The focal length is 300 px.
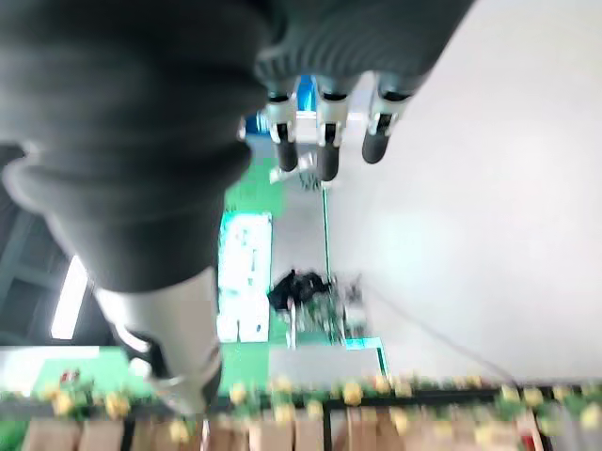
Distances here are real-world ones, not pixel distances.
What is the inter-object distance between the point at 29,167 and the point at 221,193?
3.3cm

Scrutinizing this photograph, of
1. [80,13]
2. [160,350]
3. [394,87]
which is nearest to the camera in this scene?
[80,13]

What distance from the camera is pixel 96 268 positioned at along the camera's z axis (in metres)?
0.061

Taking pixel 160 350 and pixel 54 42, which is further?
pixel 160 350

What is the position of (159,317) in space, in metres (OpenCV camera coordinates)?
(-0.029, 0.017, 0.068)

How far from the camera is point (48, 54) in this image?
0.136 ft

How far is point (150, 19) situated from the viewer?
4.2 centimetres

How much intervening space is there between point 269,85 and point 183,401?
4.51 inches

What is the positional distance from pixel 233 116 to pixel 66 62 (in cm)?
2.6

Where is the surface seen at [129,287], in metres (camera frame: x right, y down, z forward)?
(-0.033, 0.010, 0.063)

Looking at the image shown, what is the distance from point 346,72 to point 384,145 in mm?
103

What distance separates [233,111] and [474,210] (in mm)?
1376

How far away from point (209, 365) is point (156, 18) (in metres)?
0.076

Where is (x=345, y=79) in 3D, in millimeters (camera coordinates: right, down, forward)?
(22, -60, 112)

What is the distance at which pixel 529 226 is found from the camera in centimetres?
96.1

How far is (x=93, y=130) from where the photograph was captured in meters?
0.047

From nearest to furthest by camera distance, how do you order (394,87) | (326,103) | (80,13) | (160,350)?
(80,13)
(160,350)
(394,87)
(326,103)

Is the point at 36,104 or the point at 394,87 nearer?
the point at 36,104

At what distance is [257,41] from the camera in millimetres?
54

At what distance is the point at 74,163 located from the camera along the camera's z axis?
0.161 feet

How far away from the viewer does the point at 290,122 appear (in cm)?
16.1

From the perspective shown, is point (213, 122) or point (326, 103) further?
point (326, 103)

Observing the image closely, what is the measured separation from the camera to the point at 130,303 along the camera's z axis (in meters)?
0.065
